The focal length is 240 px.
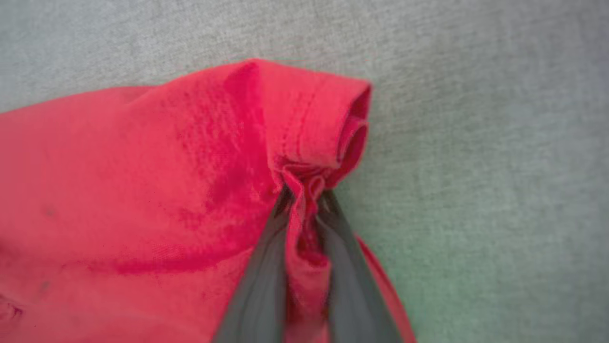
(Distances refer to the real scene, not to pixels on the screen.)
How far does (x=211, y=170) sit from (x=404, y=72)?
80 millimetres

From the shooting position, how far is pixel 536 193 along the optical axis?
78 millimetres

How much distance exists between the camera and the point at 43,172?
4.34 inches

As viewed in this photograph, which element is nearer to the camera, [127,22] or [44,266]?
[127,22]

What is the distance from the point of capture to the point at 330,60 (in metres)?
0.09

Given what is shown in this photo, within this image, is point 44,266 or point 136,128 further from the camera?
point 44,266

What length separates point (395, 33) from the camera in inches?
3.19

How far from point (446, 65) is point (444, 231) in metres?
0.06

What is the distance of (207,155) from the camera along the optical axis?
91mm

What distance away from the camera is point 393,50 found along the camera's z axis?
8.2cm

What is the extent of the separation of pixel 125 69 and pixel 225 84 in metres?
0.06

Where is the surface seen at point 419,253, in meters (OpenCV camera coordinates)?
(0.045, 0.032, 0.090)

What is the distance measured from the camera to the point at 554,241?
0.08 meters

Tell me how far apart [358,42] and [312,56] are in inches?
0.69

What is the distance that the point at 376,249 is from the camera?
9.3 centimetres

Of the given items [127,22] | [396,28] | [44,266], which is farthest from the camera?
[44,266]

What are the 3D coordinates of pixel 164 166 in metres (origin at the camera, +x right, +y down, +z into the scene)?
(-0.056, -0.001, 0.094)

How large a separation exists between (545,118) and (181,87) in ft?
0.42

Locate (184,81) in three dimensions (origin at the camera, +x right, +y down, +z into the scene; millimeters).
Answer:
(-43, -32, 84)

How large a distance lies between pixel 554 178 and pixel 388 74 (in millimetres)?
68

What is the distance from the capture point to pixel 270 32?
0.292 feet

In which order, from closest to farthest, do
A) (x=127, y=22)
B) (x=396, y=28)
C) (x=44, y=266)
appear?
(x=396, y=28) → (x=127, y=22) → (x=44, y=266)

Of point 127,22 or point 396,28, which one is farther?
point 127,22
